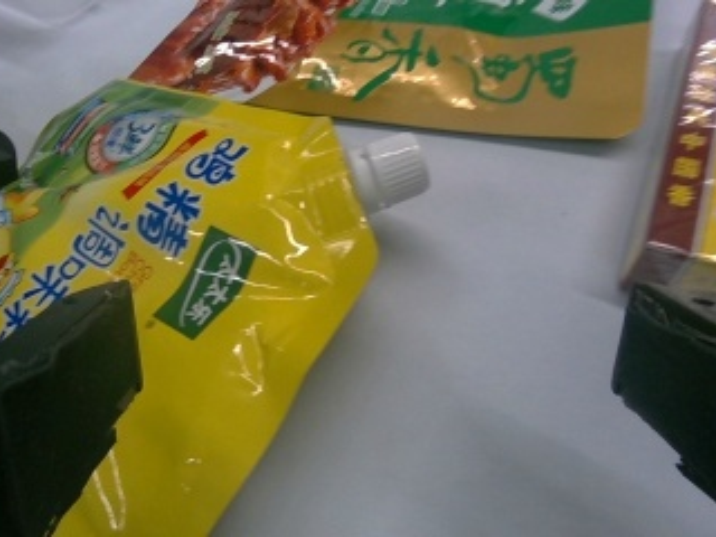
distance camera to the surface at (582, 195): 6.8 in
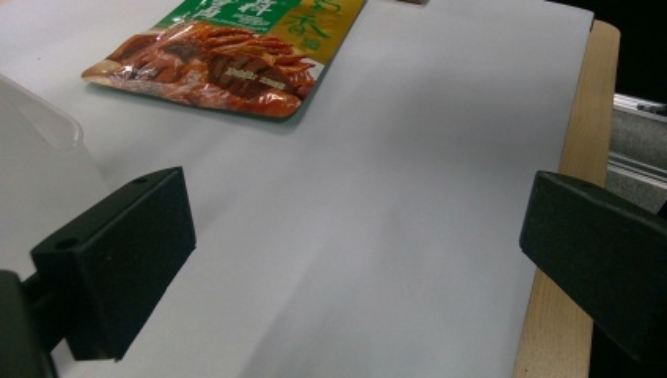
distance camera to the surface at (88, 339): 2.4 in
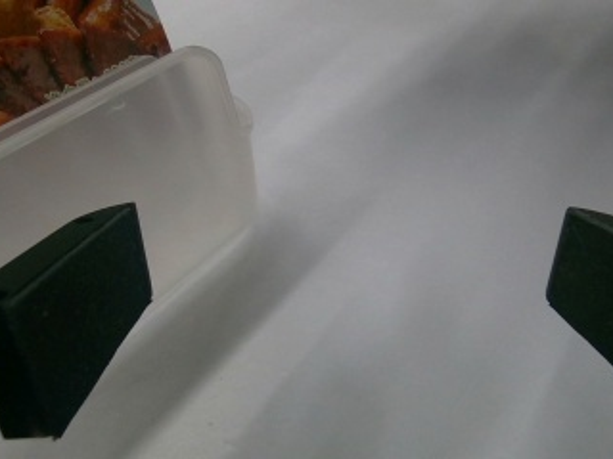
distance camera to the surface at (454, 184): 7.7 in
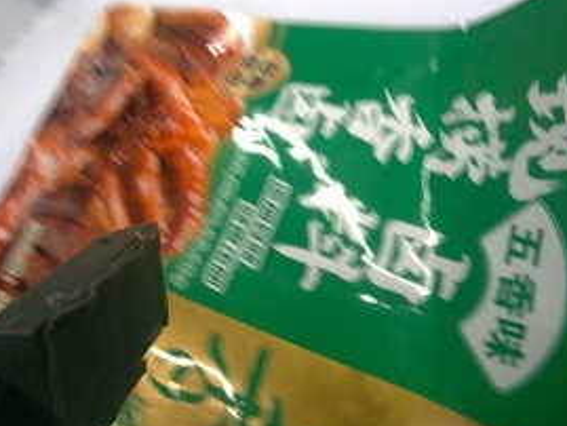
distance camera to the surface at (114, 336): 3.0 in
